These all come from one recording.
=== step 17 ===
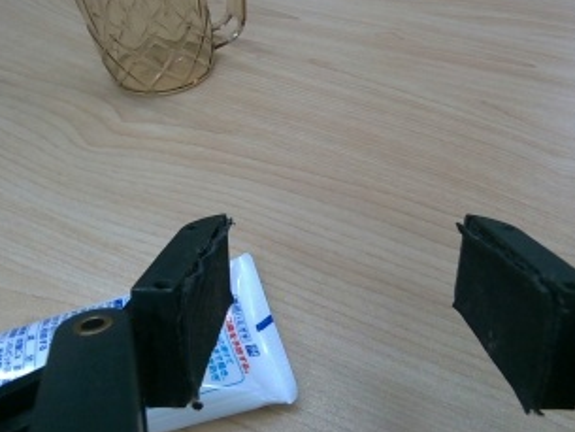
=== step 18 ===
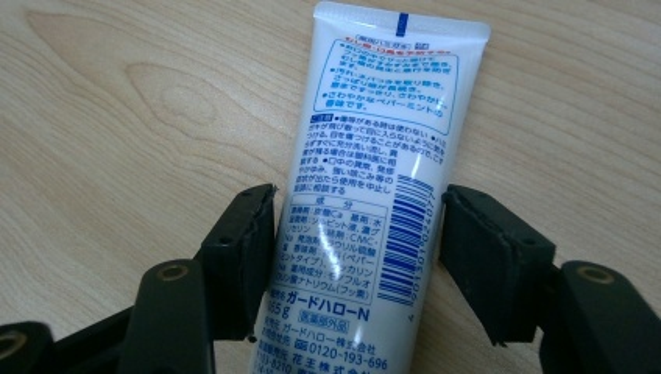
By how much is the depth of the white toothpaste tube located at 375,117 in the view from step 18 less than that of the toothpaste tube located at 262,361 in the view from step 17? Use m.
0.042m
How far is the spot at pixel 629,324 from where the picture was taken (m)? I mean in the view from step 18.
approx. 0.051m
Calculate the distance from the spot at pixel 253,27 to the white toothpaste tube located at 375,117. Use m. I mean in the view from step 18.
approx. 0.070m
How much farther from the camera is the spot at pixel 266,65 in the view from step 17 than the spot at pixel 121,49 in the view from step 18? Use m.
0.143m
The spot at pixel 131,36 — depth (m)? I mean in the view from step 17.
approx. 0.237m
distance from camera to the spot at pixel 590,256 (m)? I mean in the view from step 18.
approx. 0.107m
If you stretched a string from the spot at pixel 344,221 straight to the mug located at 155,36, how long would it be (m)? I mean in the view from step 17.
approx. 0.156m
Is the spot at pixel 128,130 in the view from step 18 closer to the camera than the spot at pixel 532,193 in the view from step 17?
yes
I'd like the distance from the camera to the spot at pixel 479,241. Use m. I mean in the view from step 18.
approx. 0.075m
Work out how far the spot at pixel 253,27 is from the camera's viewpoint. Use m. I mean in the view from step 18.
approx. 0.134m
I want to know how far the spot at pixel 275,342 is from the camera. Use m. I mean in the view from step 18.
approx. 0.077m
